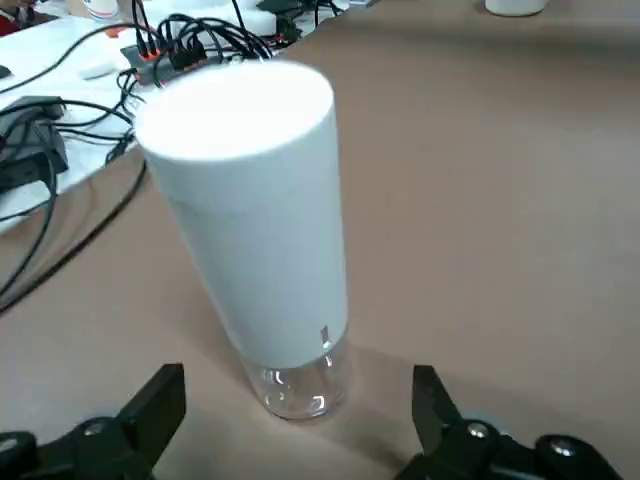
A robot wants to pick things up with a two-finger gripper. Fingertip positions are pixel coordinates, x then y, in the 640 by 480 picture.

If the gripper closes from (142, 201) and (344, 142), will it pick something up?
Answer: Yes

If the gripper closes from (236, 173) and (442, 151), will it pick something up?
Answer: No

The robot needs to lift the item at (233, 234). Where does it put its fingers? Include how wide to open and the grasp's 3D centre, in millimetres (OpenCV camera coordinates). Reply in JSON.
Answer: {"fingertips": [[135, 209], [365, 156]], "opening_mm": 82, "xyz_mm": [-24, -22, 135]}

